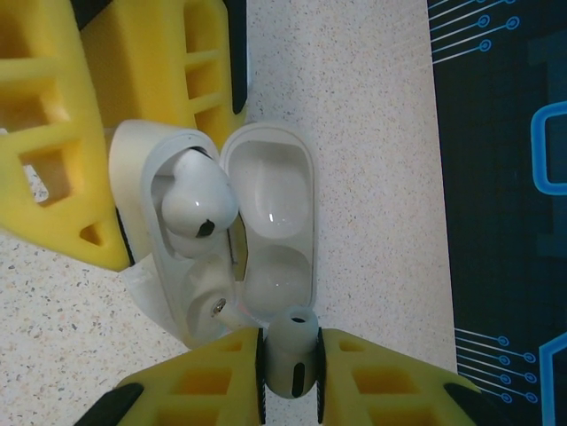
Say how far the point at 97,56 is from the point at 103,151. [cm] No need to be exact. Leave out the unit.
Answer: 3
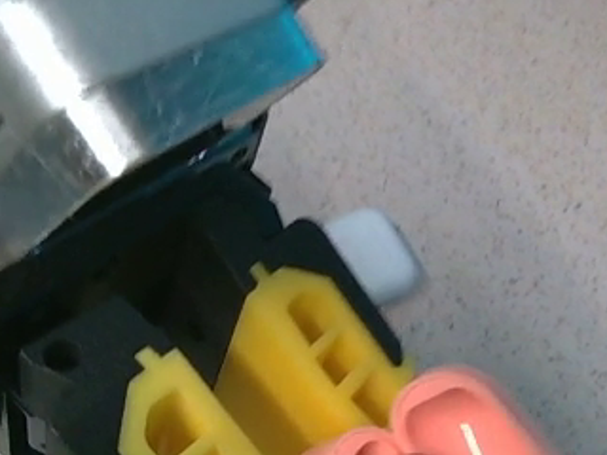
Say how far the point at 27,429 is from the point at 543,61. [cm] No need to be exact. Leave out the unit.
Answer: 51
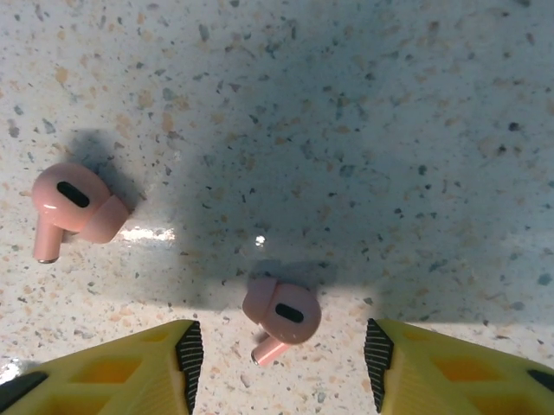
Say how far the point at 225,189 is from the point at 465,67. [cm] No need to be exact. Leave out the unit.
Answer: 6
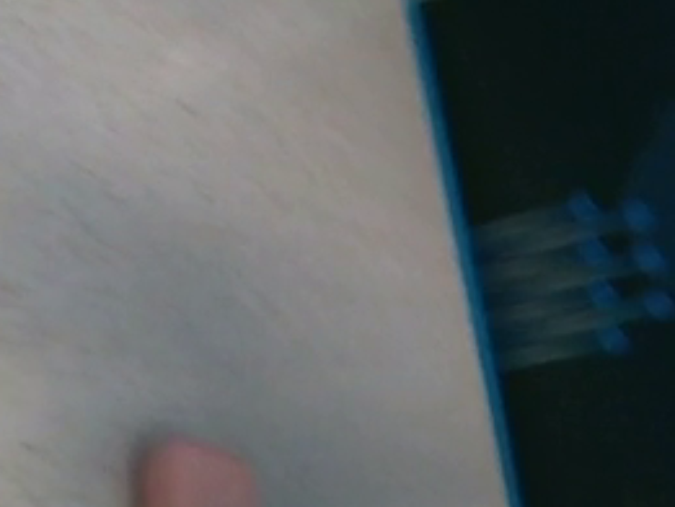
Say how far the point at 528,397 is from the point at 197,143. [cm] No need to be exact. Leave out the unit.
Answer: 47
